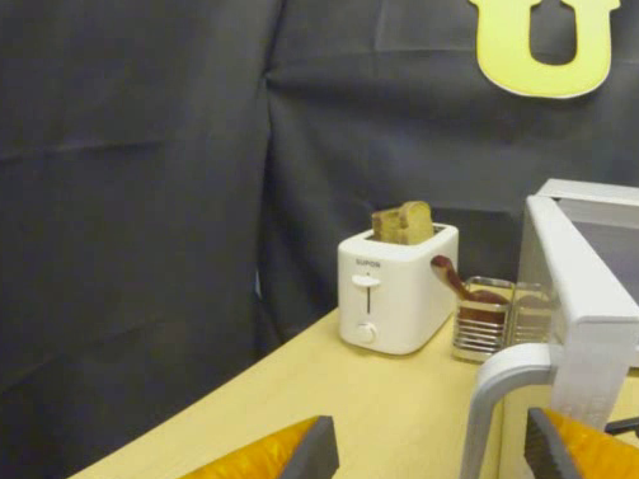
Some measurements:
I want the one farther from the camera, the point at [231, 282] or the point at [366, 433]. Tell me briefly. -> The point at [231, 282] is the more distant one.
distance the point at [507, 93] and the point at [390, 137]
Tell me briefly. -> They're about 11.5 inches apart.
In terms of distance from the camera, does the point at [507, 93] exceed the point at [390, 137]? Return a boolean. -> False
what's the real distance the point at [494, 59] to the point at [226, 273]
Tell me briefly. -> Around 32.5 inches, point to point.
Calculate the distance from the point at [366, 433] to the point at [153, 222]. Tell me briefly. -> About 23.4 inches apart.
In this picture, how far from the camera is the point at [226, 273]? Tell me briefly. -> It's roughly 37.0 inches from the lens.
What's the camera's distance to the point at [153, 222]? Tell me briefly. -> The point at [153, 222] sits about 30.2 inches away.
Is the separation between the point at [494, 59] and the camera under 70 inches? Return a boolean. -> True
